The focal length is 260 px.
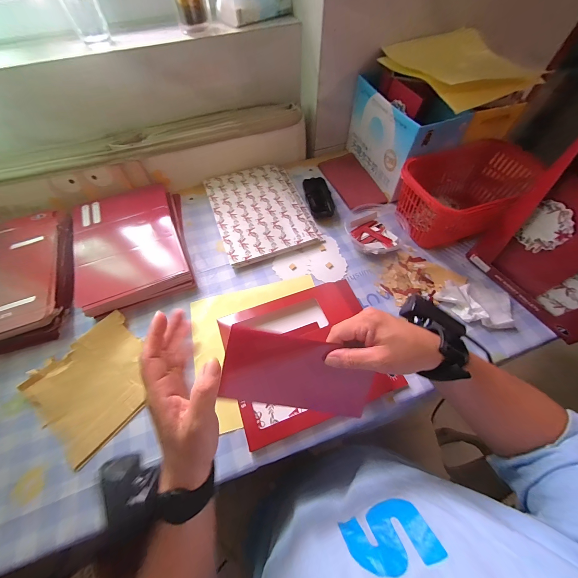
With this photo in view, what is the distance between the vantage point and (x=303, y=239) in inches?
19.53

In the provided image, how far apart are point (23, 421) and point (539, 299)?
78.2 cm

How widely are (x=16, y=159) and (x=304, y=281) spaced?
56.7 cm

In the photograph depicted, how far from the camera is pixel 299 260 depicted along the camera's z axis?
489 mm

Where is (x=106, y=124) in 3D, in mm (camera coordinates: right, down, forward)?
(-389, -350, 539)

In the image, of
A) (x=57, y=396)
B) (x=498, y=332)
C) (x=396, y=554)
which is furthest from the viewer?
(x=498, y=332)

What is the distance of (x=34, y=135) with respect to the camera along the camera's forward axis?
19.65 inches

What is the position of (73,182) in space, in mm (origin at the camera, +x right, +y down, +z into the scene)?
(-436, -215, 510)

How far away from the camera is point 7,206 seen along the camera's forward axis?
0.50m

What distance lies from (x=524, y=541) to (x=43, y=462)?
518 millimetres

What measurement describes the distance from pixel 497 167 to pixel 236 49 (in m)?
0.57

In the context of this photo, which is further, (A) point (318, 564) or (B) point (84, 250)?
(B) point (84, 250)

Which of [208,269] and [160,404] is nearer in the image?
[160,404]

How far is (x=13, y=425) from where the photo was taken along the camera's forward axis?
13.59 inches

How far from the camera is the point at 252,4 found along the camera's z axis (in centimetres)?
47.9

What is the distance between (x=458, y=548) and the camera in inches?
8.05

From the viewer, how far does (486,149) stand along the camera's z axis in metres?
0.49

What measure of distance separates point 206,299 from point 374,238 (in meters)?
0.33

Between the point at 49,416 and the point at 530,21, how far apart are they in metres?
1.52

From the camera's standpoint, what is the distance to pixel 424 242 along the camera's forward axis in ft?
1.60

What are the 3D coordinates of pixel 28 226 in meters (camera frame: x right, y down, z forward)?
(-0.505, -0.121, 0.488)

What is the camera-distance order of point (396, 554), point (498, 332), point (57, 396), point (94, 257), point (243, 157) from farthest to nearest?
1. point (243, 157)
2. point (94, 257)
3. point (498, 332)
4. point (57, 396)
5. point (396, 554)

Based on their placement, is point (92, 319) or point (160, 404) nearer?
point (160, 404)
